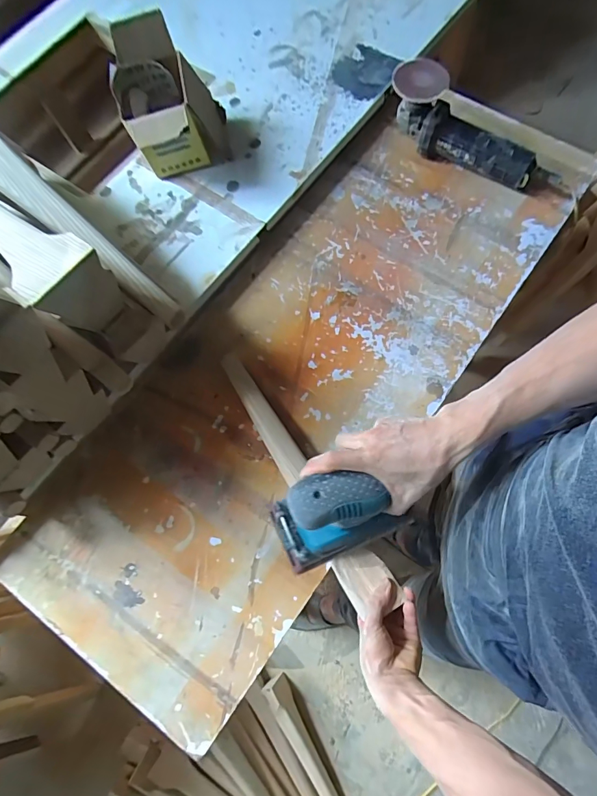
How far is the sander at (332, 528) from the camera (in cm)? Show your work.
Edges: (280, 540), (388, 491)
Physical size ≈ 14.2 cm
Size in the image = √((388 − 280)² + (540 − 491)²) = 119 px
Focal length ≈ 400 px
Distance = focal length × physical size ÷ size in the image = 400 × 14.2 ÷ 119 = 47.7 cm
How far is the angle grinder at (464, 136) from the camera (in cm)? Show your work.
Edges: (395, 67), (522, 190)
Physical size ≈ 32.4 cm
Size in the image = √((522 − 395)² + (190 − 67)²) = 177 px
Distance = focal length × physical size ÷ size in the image = 400 × 32.4 ÷ 177 = 73.2 cm
